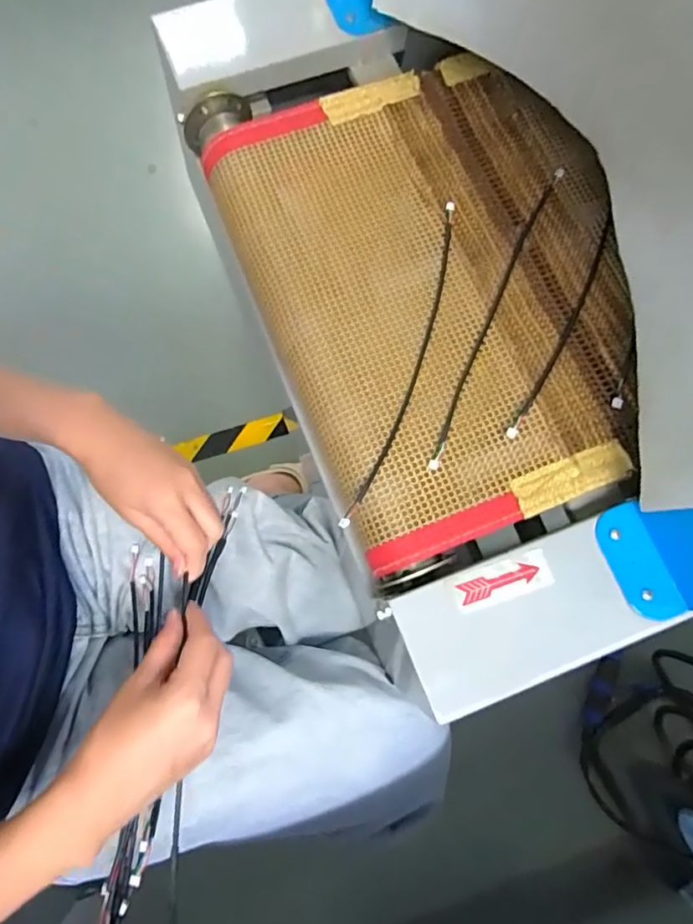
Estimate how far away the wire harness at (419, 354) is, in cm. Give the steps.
Opposite edges: (454, 202), (348, 525)
Actual span ~ 26.2 cm
Span in the image = sqrt((454 - 348)**2 + (525 - 202)**2) = 340 px
Focal length ~ 540 px
Depth = focal length * actual span / span in the image = 540 * 26.2 / 340 = 41.6 cm
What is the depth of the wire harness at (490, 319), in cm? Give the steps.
Opposite edges: (555, 170), (427, 466)
Actual span ~ 25.4 cm
Span in the image = sqrt((555 - 427)**2 + (466 - 170)**2) = 322 px
Depth = focal length * actual span / span in the image = 540 * 25.4 / 322 = 42.6 cm
